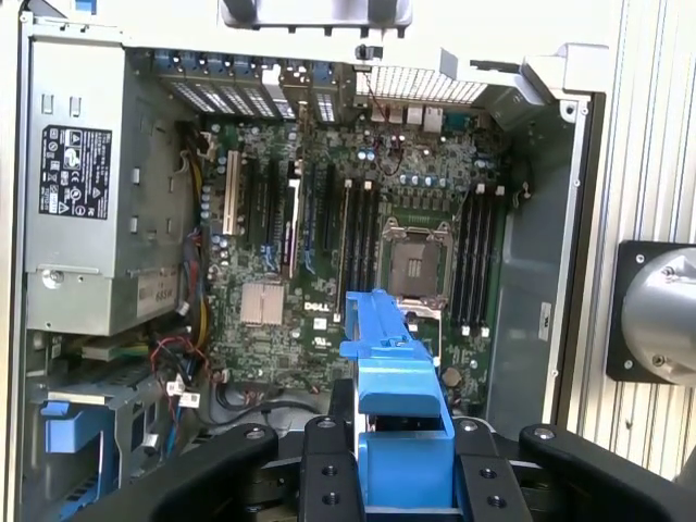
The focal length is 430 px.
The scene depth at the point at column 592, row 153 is 31.0 cm.
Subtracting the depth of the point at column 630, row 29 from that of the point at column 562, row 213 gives -13.7 cm.
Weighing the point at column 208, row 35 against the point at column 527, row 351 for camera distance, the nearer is the point at column 208, row 35.
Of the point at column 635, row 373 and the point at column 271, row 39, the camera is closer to the point at column 271, row 39.
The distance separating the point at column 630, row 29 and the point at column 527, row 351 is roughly 37.1 cm.
